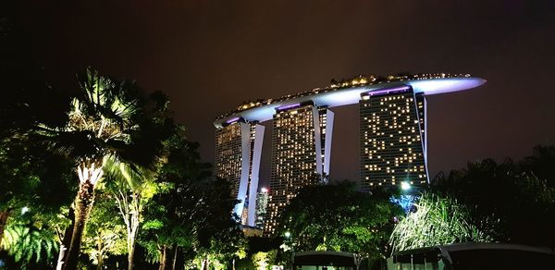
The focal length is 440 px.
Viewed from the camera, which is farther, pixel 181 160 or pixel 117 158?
pixel 181 160

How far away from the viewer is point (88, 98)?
583 inches

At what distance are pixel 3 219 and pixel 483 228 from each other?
56.0 ft

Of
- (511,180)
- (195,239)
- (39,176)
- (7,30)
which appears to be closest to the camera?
(7,30)

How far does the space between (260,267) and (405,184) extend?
125ft

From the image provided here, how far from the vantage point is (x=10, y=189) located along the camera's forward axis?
12938 mm

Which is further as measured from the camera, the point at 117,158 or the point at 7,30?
the point at 117,158

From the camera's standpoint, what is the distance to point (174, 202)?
25891mm

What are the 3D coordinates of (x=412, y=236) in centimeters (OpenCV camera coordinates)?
(581, 437, 1905)

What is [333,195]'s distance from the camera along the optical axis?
31969 millimetres

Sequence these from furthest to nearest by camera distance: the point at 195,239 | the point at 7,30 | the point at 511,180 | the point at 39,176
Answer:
the point at 195,239
the point at 511,180
the point at 39,176
the point at 7,30

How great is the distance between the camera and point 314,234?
1276 inches

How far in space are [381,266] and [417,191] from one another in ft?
43.5

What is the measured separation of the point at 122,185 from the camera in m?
15.2

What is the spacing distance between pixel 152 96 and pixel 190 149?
188 inches

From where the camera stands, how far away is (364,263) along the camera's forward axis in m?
34.9

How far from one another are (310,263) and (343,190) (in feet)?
44.7

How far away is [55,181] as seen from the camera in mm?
14047

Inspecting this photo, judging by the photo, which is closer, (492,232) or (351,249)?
(492,232)

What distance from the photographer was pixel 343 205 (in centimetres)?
3112

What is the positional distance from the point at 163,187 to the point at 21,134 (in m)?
8.21

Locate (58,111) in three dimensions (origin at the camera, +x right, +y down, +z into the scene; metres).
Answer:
(-6.36, -0.69, 12.82)

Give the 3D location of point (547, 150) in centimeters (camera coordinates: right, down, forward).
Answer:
(1488, 84, 2436)
